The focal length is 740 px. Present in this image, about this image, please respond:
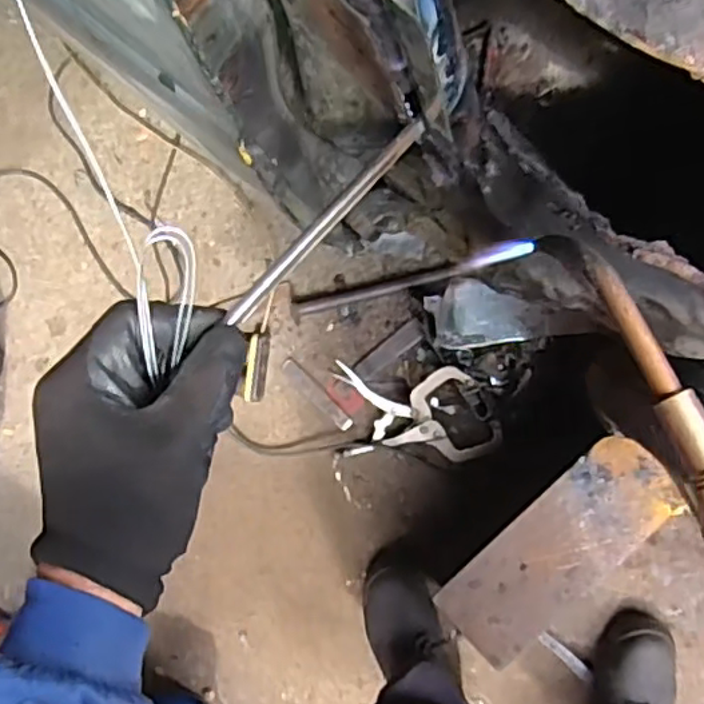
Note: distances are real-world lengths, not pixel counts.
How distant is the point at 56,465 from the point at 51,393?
33 mm

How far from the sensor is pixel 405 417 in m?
1.182

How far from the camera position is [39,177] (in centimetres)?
135.7

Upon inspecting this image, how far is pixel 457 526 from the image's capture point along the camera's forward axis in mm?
1196

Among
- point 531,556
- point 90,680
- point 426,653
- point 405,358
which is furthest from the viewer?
point 405,358

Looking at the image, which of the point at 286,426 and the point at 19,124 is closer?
the point at 286,426

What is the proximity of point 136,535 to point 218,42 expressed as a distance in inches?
8.89

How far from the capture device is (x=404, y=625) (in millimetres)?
1142

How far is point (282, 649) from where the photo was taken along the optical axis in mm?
1232

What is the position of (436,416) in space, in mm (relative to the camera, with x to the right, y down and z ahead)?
(135, 103, 1190)

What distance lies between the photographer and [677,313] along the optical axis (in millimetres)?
380

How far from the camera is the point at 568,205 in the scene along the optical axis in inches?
13.74

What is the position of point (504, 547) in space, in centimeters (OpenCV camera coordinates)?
(19.4, 24.9, 93.9)

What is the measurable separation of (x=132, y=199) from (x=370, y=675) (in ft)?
2.970

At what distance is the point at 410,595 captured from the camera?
1.159 m

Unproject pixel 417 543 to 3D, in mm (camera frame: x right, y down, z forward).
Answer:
(107, 313, 1205)

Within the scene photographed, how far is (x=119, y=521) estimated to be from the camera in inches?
12.63

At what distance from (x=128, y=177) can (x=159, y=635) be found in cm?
79.2

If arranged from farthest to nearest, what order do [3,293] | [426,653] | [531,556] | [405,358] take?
[3,293], [405,358], [426,653], [531,556]

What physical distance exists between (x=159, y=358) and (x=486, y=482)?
0.903m

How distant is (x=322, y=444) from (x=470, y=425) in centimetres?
24.5

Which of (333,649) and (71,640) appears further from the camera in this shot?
(333,649)

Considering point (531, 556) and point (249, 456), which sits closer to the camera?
point (531, 556)
